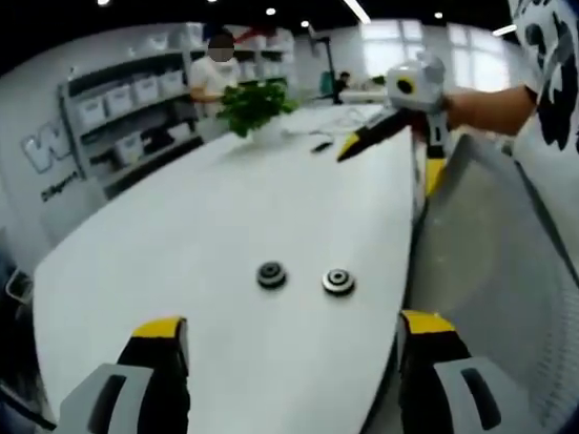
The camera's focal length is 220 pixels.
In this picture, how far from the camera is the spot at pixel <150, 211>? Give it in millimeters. 622 mm
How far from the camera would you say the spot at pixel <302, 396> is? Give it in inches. 6.9 in
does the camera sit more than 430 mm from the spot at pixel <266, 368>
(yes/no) no
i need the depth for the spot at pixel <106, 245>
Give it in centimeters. 50.0 cm
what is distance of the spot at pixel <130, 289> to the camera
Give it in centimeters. 34.1 cm
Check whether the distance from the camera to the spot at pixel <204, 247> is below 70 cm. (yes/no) yes
